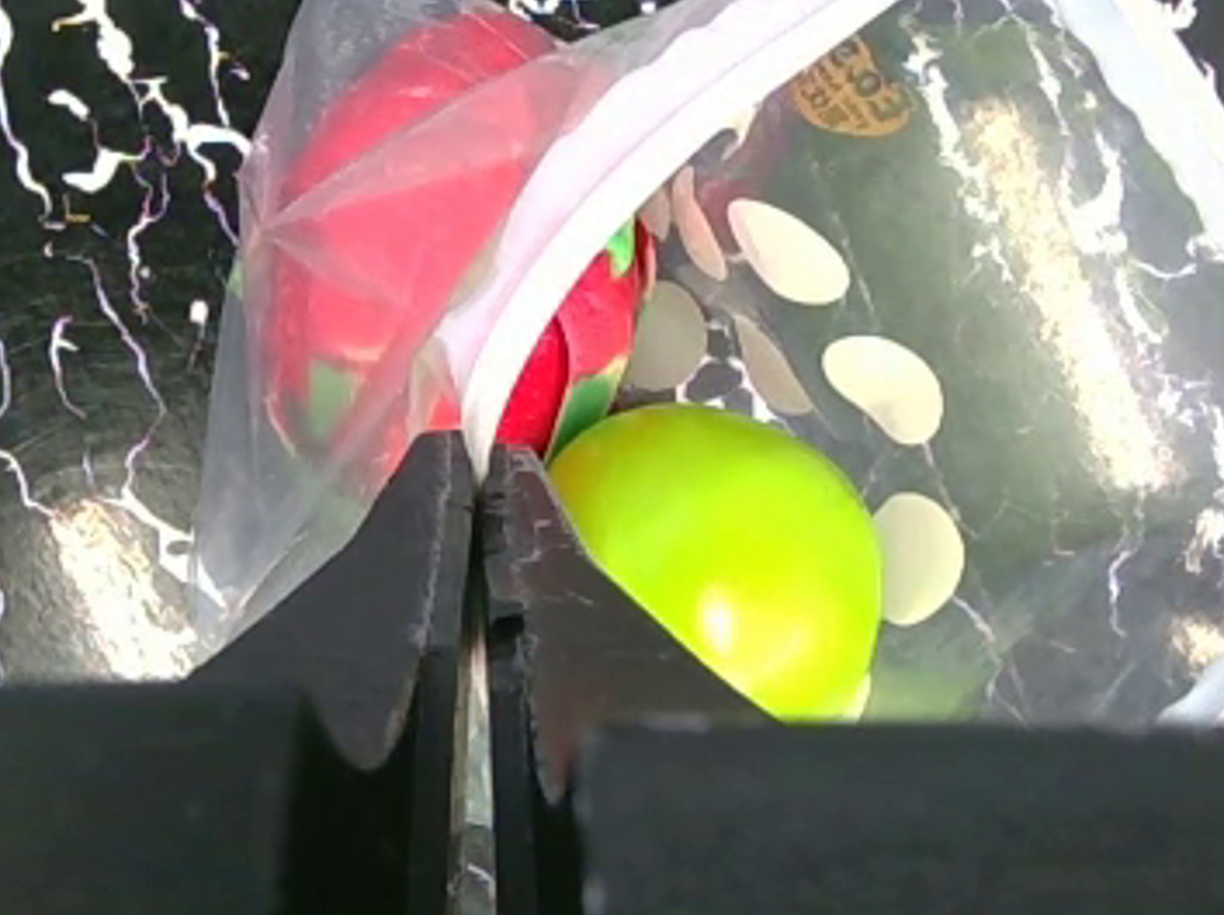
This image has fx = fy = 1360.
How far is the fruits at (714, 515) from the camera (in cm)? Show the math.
Actual size ≈ 7.4 cm
Edges: (608, 420), (871, 656)
Size in pixels = sqrt((871 - 608)^2 + (656 - 420)^2) = 353 px
Distance = focal length * actual size / size in pixels = 1360 * 7.4 / 353 = 28.5 cm
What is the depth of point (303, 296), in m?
0.309
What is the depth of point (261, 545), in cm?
36.6
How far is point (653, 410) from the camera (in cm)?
29.8
